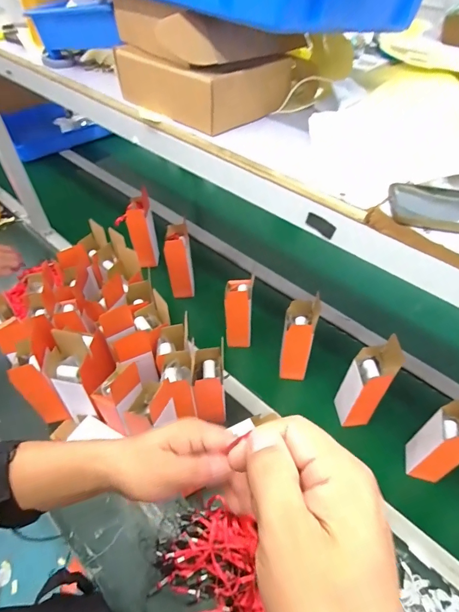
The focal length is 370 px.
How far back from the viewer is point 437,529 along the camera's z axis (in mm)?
889

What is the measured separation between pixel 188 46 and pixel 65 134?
1.500 metres

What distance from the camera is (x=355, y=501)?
0.555 ft

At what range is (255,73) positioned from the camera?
0.506 metres

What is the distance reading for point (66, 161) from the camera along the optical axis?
1.672m

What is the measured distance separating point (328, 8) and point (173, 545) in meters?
0.797

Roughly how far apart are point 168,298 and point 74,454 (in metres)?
0.851

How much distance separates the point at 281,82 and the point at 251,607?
2.611ft

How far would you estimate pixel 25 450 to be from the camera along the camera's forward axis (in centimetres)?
35.5

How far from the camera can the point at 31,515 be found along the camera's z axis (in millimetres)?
366

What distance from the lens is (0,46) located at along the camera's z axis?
0.860 meters

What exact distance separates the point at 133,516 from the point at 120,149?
1.543m

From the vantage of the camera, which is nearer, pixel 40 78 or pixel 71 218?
pixel 40 78

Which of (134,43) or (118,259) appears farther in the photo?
(118,259)

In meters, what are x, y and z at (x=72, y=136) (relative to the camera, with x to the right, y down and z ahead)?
(-0.715, -0.772, 1.744)

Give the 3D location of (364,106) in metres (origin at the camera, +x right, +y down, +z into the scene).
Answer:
(0.179, -0.262, 0.492)

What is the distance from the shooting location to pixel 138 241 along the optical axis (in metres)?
1.126

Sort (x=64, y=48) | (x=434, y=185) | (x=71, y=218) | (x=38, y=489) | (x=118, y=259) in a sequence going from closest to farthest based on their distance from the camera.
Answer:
(x=38, y=489)
(x=434, y=185)
(x=64, y=48)
(x=118, y=259)
(x=71, y=218)

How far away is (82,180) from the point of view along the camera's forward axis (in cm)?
164.3

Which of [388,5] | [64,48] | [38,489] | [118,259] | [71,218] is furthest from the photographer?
[71,218]

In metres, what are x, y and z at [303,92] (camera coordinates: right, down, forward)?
(0.113, -0.322, 0.570)

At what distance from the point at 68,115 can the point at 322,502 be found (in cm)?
207.3

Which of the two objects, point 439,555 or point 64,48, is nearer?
point 439,555
